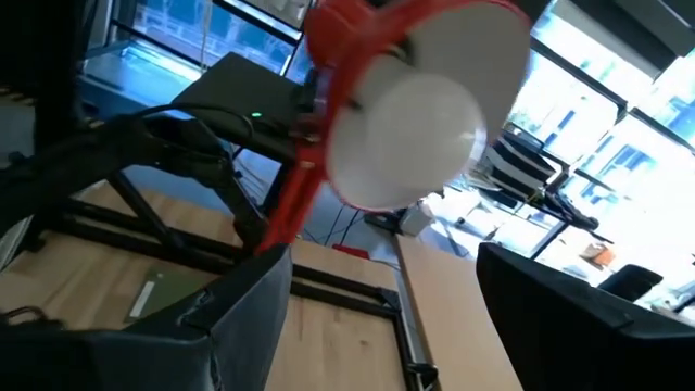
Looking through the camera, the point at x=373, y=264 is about 38.5 inches away.
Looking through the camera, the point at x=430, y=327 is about 34.7 inches away.
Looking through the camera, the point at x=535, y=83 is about 132.9 inches away.
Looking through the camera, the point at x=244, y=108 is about 38.6 inches away.
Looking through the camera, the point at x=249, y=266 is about 3.4 inches away.
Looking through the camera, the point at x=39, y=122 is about 19.9 inches away.
